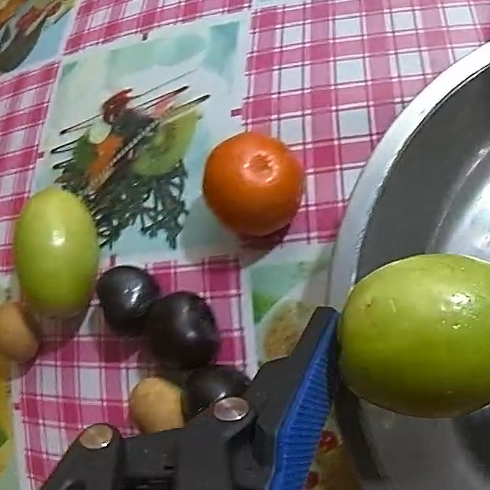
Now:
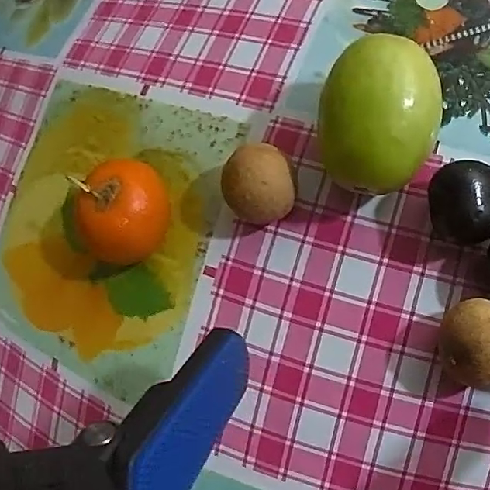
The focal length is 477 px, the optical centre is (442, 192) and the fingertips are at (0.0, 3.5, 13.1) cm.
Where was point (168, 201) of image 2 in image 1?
out of view
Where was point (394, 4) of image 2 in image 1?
[76, 149]
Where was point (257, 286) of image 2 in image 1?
[42, 408]
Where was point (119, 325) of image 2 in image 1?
out of view
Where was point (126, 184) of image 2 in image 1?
out of view
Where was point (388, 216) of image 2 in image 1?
[97, 328]
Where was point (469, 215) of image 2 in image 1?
[114, 314]
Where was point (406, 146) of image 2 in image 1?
[59, 276]
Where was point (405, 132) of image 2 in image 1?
[56, 265]
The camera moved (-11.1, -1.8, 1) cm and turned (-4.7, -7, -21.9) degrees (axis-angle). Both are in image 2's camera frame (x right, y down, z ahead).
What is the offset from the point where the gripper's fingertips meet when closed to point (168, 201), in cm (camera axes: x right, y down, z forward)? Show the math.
Match in image 1: out of view, so can't triangulate
Estimated depth ~ 14.4 cm
Right of the camera ~ -9.3 cm
Down from the camera ~ 0.3 cm
From the fingertips = (right, down, depth) - fingertips = (-9.3, 0.3, 14.4) - (0.0, 3.5, 13.1) = (-9.3, -3.2, 1.3) cm
If I closed now, would that point be between the fingertips? no
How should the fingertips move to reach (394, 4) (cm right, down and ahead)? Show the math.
Match in image 1: (76, 149)
Lens distortion: too large to triangulate
Estimated depth ~ 18.4 cm
Right of the camera ~ -2.0 cm
Down from the camera ~ -7.7 cm
From the fingertips = (right, down, depth) - fingertips = (-2.0, -7.7, 18.4) - (0.0, 3.5, 13.1) = (-2.0, -11.2, 5.3) cm
If I closed now, would that point be between the fingertips? no
